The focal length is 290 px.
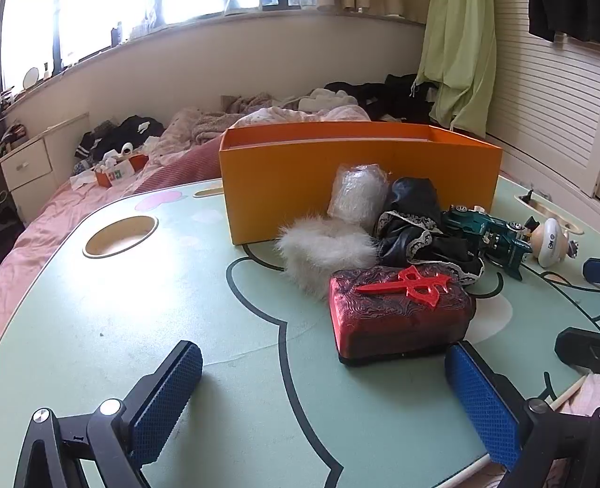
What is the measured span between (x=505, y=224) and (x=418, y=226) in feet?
0.253

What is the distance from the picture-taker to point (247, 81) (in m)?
1.167

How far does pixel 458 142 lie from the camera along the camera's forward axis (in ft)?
0.860

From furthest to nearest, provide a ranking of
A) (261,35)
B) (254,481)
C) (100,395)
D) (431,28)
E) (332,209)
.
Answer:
(261,35)
(431,28)
(332,209)
(100,395)
(254,481)

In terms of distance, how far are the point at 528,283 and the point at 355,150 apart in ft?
0.474

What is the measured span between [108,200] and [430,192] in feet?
3.053

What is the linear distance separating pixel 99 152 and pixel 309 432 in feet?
4.666

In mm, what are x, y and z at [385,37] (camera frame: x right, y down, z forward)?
(381, -995, 1088)

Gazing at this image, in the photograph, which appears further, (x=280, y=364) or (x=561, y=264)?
(x=561, y=264)

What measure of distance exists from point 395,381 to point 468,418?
34 mm

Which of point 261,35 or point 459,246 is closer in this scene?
point 459,246

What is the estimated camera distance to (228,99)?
116.0cm

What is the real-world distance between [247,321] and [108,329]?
0.082 m

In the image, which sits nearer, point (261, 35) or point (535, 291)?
point (535, 291)

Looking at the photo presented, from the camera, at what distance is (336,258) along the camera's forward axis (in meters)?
0.133

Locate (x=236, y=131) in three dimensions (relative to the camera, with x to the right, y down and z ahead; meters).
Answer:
(-0.065, -0.114, 0.276)

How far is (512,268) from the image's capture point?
151mm

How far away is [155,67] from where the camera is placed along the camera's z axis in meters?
1.062

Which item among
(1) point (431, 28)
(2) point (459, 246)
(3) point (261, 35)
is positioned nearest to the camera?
(2) point (459, 246)

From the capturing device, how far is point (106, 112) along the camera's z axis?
43.94 inches

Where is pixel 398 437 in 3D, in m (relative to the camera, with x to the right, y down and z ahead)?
(0.033, 0.066, 0.080)

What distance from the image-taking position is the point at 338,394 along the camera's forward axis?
9.8 cm

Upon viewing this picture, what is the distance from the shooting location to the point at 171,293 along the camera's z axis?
15.7cm
